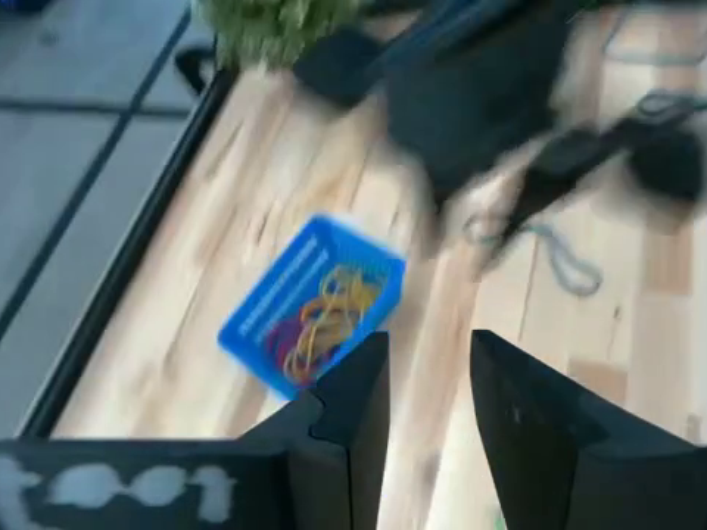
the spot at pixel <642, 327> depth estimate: 38.2 cm
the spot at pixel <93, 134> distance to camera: 220.2 cm
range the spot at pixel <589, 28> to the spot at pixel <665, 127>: 45.6 cm
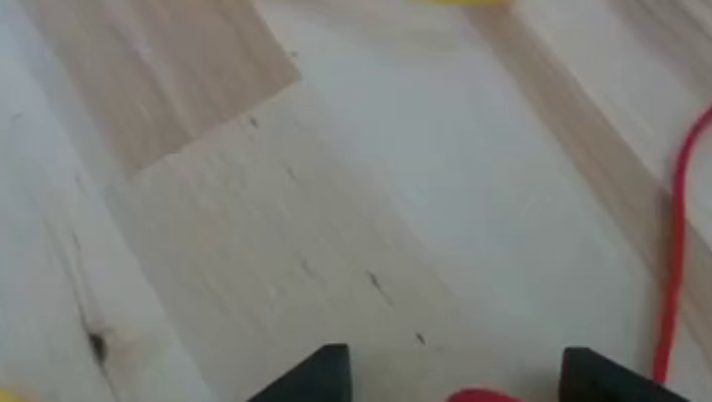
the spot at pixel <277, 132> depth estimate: 11.8 cm
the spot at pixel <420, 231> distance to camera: 11.1 cm
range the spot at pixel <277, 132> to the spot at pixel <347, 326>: 3.7 cm
